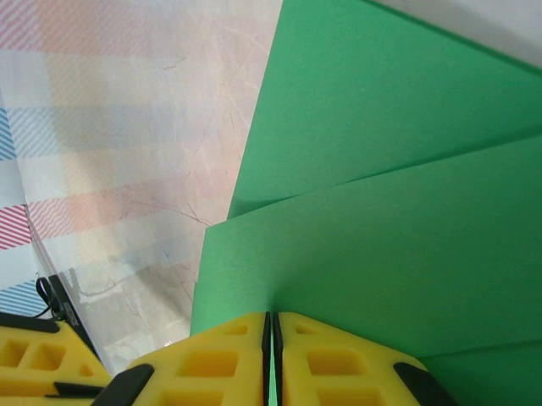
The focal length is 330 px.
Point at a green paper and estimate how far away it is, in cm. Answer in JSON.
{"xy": [418, 260], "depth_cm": 6.0}
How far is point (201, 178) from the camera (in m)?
0.114
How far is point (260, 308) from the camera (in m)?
0.097
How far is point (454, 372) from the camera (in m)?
0.060
